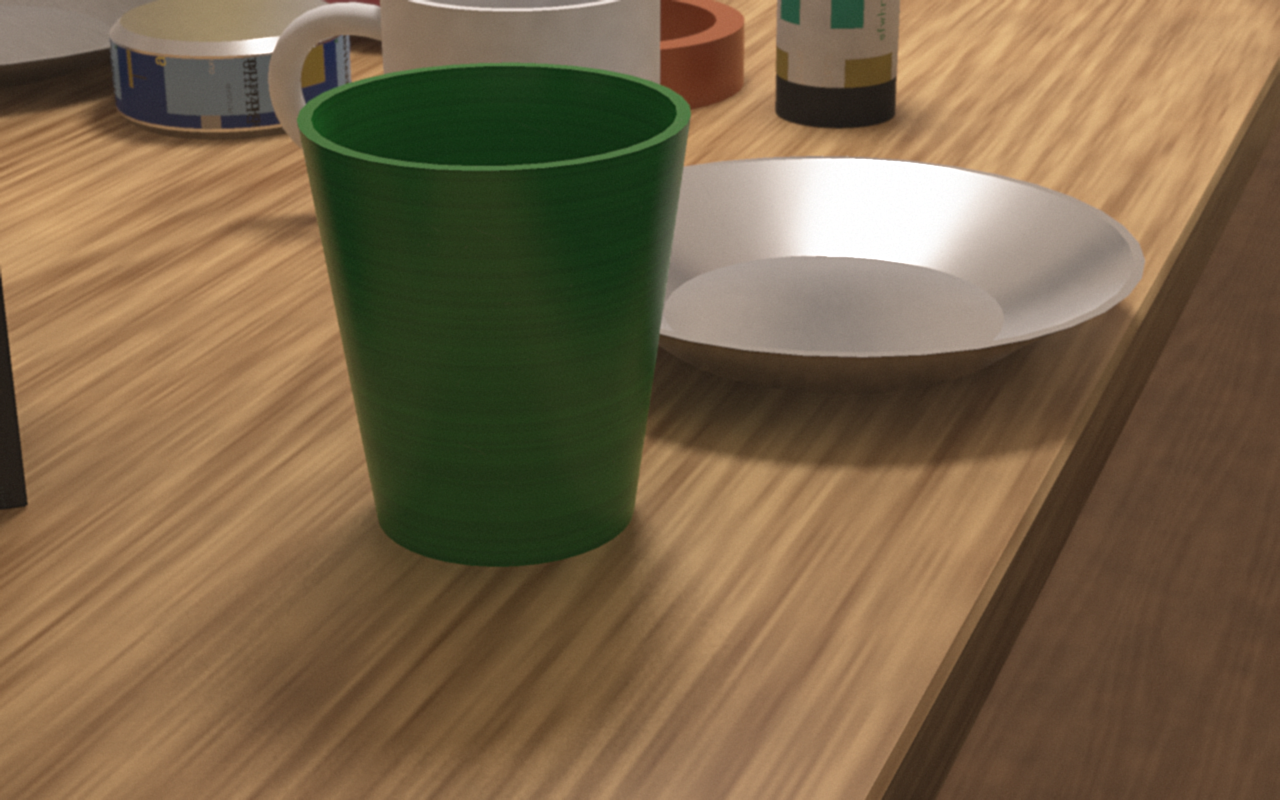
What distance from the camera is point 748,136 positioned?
2.694ft

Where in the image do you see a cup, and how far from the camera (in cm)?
[499,295], 48.0 cm

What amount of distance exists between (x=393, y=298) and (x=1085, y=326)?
0.24 m

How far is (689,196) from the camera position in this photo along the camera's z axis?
0.70 metres

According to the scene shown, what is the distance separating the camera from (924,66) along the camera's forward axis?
0.91 metres

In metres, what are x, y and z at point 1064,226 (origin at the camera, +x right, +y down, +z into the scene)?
(0.121, -0.050, 0.669)

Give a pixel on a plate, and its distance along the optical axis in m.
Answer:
(878, 271), 0.679 m

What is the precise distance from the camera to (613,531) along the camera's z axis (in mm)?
525

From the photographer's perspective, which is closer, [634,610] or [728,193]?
[634,610]

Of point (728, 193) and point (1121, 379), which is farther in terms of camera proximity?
point (728, 193)

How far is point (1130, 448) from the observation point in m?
2.38

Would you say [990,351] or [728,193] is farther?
[728,193]

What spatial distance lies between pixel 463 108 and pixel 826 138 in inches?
11.71

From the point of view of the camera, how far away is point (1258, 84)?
883 mm

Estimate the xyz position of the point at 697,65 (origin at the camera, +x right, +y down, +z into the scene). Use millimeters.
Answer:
(21, -121, 848)

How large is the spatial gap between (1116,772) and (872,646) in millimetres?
1391

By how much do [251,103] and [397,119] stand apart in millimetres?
291

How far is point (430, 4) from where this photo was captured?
2.230ft

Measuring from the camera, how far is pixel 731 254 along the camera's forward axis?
68.8 cm
